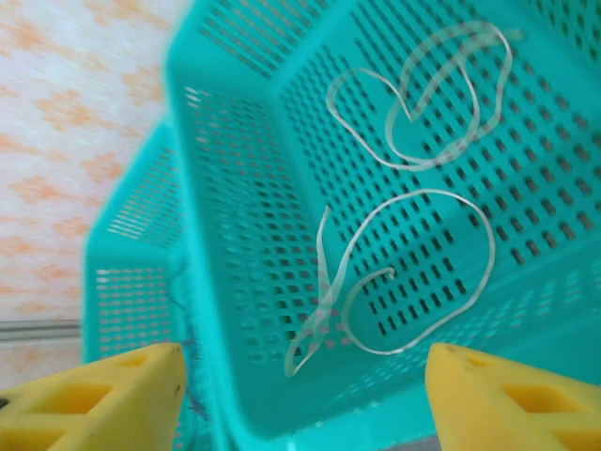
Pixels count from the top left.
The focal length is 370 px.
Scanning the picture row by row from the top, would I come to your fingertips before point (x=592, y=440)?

yes

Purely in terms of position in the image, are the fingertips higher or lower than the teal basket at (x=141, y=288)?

lower

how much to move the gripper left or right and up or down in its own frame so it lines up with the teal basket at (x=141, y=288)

left by 20.6 centimeters, down by 20.5 centimeters

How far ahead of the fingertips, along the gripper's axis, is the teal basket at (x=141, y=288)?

30.9 centimeters

